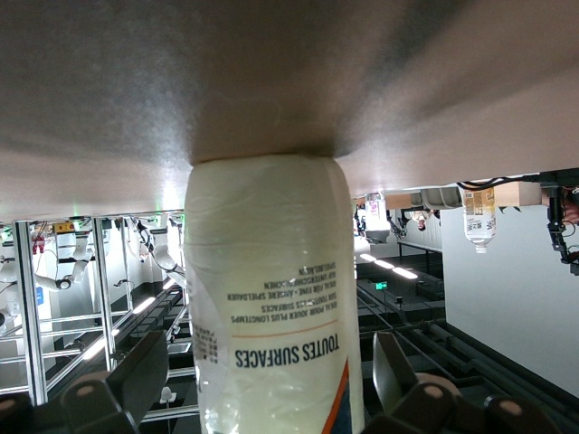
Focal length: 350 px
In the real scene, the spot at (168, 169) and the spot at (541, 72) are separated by 12.6cm, point to point.
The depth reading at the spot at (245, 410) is 11.9cm.
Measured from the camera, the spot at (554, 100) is 8.0cm away.
